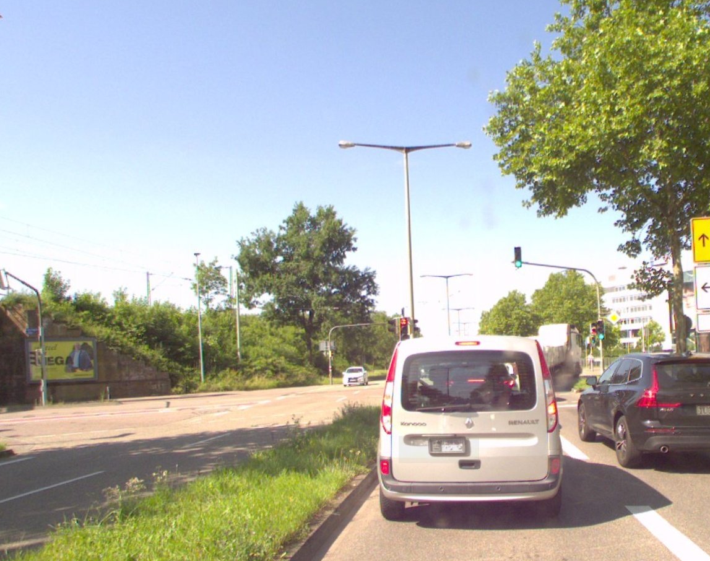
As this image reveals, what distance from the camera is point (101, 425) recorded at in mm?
22646

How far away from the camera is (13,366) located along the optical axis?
1625 inches

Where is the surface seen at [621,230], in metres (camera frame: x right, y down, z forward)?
(8.63, -1.64, 18.60)

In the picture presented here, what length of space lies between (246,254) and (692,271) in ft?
206

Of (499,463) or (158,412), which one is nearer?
(499,463)

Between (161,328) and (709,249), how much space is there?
1672 inches

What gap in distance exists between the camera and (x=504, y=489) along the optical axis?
5.02 m

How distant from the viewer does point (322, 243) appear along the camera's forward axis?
7326 cm

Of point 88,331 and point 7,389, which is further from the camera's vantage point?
point 88,331

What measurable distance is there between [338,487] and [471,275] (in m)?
54.9

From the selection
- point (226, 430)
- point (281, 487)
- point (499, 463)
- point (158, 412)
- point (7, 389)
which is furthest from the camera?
point (7, 389)

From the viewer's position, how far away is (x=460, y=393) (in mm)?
5837

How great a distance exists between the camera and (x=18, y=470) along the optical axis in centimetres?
1178

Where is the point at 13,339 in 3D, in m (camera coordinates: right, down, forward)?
(-21.08, 3.89, 41.55)

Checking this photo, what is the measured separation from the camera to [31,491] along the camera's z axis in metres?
9.20

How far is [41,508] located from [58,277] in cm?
4272

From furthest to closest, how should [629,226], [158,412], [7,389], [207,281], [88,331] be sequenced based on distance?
[207,281]
[88,331]
[7,389]
[158,412]
[629,226]

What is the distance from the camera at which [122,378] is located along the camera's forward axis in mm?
43551

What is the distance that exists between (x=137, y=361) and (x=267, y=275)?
98.8 ft

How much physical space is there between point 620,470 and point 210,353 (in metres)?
44.1

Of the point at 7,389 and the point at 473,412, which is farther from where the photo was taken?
the point at 7,389

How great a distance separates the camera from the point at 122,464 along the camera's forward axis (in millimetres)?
11379

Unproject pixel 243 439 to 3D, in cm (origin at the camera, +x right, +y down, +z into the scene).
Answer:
(-243, 357, 1377)
